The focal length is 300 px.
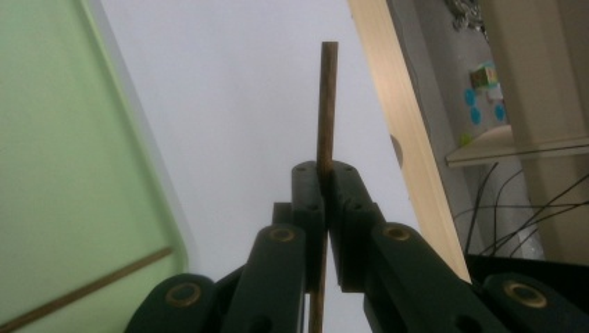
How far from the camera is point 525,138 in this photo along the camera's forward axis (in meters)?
1.237

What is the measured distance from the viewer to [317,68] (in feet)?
0.904

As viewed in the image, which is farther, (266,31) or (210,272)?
(266,31)

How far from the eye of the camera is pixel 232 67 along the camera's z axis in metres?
0.230

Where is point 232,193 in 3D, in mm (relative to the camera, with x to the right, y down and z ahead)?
(-44, 19, 219)

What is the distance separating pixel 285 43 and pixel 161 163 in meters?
0.145

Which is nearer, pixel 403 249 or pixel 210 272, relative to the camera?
pixel 403 249

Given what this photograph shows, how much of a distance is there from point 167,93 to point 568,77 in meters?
1.421

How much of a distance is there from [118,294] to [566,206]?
5.031ft

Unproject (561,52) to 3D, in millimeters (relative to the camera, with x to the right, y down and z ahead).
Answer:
(972, -419, 1084)

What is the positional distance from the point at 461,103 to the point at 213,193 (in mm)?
1811

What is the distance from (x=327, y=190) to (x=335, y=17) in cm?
25.4

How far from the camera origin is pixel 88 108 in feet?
0.568

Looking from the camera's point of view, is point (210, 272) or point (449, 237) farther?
point (449, 237)

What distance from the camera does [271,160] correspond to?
24.0 centimetres

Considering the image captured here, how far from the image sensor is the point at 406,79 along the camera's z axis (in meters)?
0.370

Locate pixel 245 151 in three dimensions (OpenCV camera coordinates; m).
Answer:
(-0.036, -0.012, 0.228)

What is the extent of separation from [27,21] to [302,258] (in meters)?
0.202

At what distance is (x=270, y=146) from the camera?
24.1 cm

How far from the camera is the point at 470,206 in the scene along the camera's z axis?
1575 mm

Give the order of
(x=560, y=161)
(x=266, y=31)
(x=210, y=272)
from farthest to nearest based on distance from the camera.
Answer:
(x=560, y=161)
(x=266, y=31)
(x=210, y=272)

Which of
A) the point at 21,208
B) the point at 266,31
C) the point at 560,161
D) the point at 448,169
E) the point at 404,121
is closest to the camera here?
the point at 21,208

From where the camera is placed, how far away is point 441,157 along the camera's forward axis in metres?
1.502
